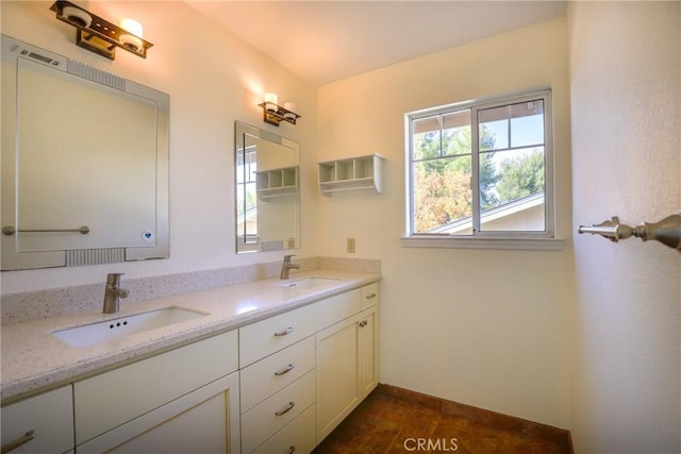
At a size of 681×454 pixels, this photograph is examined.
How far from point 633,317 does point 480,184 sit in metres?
1.44

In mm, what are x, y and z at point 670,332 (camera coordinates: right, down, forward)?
(584, 186, 544)

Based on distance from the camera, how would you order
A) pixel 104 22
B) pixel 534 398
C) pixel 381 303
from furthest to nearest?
pixel 381 303
pixel 534 398
pixel 104 22

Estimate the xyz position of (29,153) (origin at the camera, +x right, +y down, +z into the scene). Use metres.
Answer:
(-1.12, -0.26, 1.11)

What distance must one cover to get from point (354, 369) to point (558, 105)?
6.53ft

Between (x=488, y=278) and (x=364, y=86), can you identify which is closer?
(x=488, y=278)

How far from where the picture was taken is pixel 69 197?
47.6 inches

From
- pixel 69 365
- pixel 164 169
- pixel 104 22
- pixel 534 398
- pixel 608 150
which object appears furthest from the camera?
pixel 534 398

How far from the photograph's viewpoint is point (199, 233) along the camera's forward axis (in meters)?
1.69

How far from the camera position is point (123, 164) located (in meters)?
1.37

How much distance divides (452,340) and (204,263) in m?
1.65

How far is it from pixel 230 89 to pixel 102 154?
0.87 m

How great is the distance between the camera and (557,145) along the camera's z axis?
1763 millimetres

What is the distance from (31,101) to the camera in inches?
44.0

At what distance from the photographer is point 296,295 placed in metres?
1.55

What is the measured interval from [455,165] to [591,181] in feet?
3.38

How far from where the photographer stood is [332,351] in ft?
5.77

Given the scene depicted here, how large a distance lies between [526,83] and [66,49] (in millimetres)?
2308

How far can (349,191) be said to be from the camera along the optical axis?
2467 millimetres

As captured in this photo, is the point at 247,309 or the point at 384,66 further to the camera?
the point at 384,66

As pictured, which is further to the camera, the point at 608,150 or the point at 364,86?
the point at 364,86

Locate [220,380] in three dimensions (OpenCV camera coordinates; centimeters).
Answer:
(-44, 57, 114)

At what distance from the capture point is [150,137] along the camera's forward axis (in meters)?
1.47
